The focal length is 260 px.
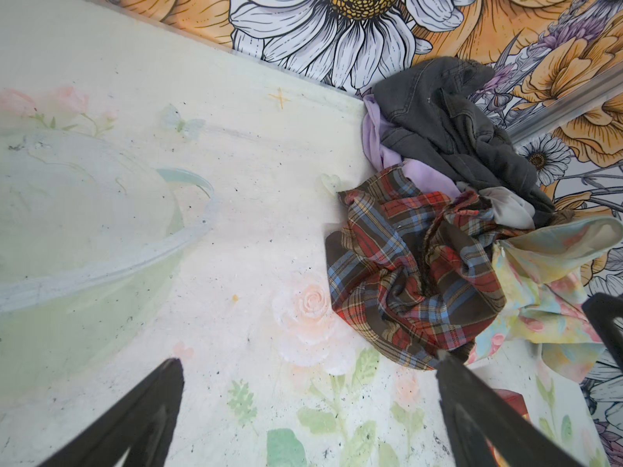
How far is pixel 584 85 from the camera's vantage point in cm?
54.9

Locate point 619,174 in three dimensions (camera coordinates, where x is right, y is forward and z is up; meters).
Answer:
(0.628, 0.531, 0.113)

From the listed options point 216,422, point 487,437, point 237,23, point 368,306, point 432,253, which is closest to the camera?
point 487,437

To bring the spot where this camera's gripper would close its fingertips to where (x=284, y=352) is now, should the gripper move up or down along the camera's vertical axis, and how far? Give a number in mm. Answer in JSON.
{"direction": "down", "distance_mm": 63}

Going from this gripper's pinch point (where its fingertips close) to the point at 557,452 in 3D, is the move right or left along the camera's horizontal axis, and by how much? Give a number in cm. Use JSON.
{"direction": "right", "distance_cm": 5.6}

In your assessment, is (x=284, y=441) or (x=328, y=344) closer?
(x=284, y=441)

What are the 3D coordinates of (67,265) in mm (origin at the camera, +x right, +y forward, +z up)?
(-191, 206, -23)

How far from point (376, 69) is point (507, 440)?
498 mm

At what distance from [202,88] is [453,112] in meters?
0.369

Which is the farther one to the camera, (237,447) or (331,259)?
(331,259)

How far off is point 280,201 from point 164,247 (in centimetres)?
13.3

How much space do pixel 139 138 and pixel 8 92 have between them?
99 millimetres

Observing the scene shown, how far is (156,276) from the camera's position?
232 mm

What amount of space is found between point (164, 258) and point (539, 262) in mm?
432

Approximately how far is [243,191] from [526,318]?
0.446 meters

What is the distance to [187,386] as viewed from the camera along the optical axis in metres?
0.220

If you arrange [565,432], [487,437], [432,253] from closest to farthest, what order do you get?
[487,437]
[432,253]
[565,432]

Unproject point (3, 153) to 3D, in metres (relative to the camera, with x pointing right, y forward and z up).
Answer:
(-0.246, 0.208, 0.060)

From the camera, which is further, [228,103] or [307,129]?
[307,129]

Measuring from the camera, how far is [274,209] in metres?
0.311

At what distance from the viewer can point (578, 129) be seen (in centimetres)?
58.3

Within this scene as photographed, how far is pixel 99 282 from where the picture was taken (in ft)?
0.696

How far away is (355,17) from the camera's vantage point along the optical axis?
366 millimetres

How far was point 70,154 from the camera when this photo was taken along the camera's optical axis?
229mm

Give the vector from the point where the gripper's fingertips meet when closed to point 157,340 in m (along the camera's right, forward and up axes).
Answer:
(-0.127, 0.124, -0.034)

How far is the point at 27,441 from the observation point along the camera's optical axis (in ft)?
0.562

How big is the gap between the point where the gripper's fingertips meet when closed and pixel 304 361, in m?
0.192
